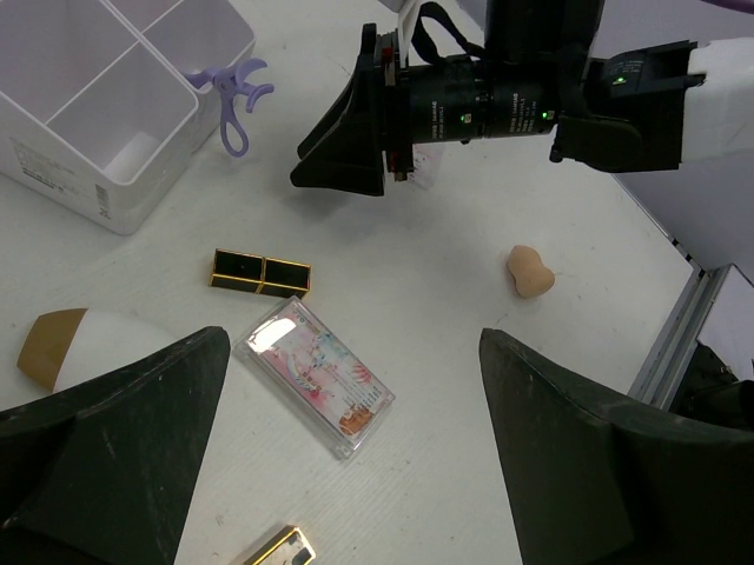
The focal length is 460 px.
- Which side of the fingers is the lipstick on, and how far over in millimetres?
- left: 77 millimetres
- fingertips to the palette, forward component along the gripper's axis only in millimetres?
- 86 millimetres
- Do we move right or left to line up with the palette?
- left
